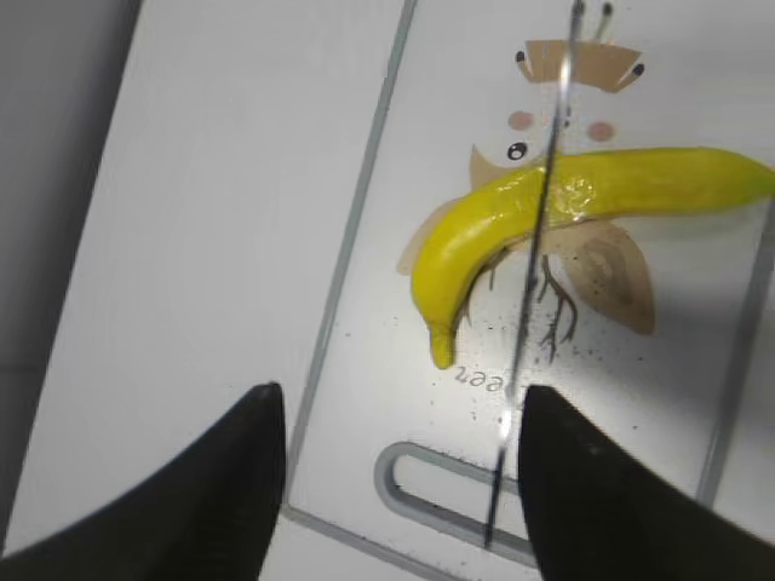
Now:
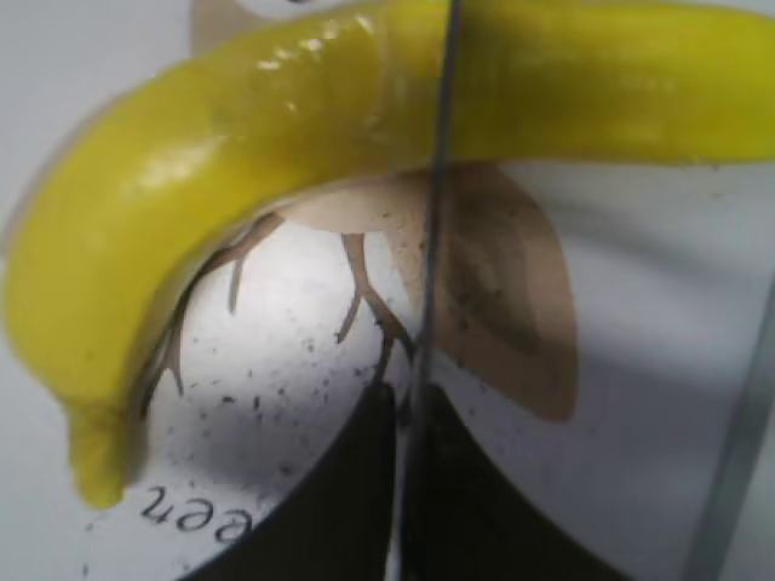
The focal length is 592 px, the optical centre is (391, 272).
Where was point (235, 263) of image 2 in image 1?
[491, 270]
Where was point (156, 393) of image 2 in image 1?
[460, 326]
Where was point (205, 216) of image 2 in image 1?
[486, 245]
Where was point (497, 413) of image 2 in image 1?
[615, 332]
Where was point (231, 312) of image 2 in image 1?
[491, 290]
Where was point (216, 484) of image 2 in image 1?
[486, 365]
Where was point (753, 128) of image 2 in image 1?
[711, 196]
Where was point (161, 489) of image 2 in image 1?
[463, 367]
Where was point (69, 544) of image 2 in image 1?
[424, 392]
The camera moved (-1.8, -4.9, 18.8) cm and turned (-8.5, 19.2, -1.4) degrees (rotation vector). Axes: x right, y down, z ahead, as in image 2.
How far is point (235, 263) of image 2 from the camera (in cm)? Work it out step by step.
Match in image 1: (491, 270)
Lens distortion: small
With the camera's turn undone = (491, 270) rotated by (8.5, -19.2, 1.4) degrees = (292, 181)
Shift in y = 181 - 263 = -82 px
Pixels from centre = 181 - 272 = -91 px
Depth = (focal length × move down - pixels from centre × move ahead) / shift = (592 × (-4.9) - (-91) × 18.8) / (-82) = (-2900.8 - (-1710.8)) / (-82) = -1190 / (-82) = 14.5 cm
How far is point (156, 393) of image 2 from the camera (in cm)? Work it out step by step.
Match in image 1: (460, 326)
Lens distortion: small
With the camera's turn undone = (460, 326) rotated by (8.5, -19.2, 1.4) degrees = (259, 237)
Shift in y = 237 - 393 = -156 px
Pixels from centre = 237 - 272 = -35 px
Depth = (focal length × move down - pixels from centre × move ahead) / shift = (592 × (-4.9) - (-35) × 18.8) / (-156) = (-2900.8 - (-658)) / (-156) = -2242.8 / (-156) = 14.4 cm
